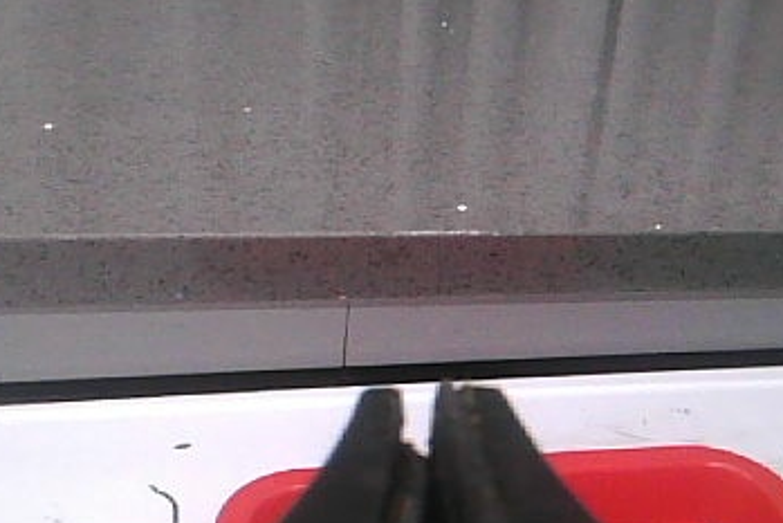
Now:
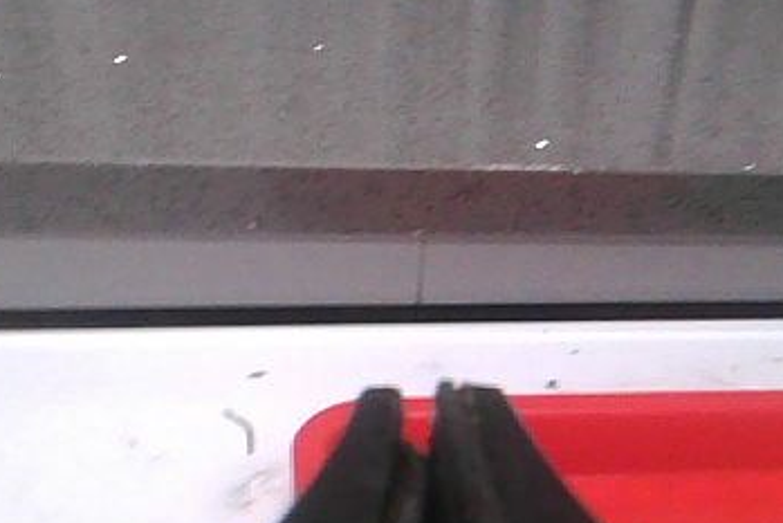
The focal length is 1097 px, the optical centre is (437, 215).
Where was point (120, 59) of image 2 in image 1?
[48, 126]
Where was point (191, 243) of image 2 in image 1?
[119, 314]
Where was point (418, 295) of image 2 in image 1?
[342, 359]
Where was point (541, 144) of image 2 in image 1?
[464, 207]
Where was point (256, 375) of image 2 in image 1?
[182, 447]
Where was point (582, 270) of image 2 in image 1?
[502, 328]
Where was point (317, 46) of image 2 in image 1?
[246, 107]
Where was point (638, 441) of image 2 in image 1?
hidden
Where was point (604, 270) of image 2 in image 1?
[523, 328]
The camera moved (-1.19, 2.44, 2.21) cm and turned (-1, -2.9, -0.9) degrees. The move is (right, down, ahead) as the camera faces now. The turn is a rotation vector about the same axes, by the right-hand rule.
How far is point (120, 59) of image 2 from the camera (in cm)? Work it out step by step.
In image 1: (48, 126)
Lens distortion: small
Without the rotation = (48, 126) rotated by (1, 2.9, 0.9) degrees = (110, 103)
Shift in y = 103 - 59 = 44 px
Pixels from centre = 103 - 215 = -112 px
Depth = (focal length × move down - pixels from centre × move ahead) / shift = (1097 × 2.44 - (-112) × 2.21) / 44 = (2676.68 - (-247.52)) / 44 = 2924.2 / 44 = 66.5 cm
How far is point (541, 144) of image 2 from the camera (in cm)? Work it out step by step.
In image 1: (464, 207)
Lens distortion: small
Without the rotation = (464, 207) rotated by (1, 2.9, 0.9) degrees = (520, 189)
Shift in y = 189 - 144 = 45 px
Pixels from centre = 189 - 215 = -26 px
Depth = (focal length × move down - pixels from centre × move ahead) / shift = (1097 × 2.44 - (-26) × 2.21) / 45 = (2676.68 - (-57.46)) / 45 = 2734.14 / 45 = 60.8 cm
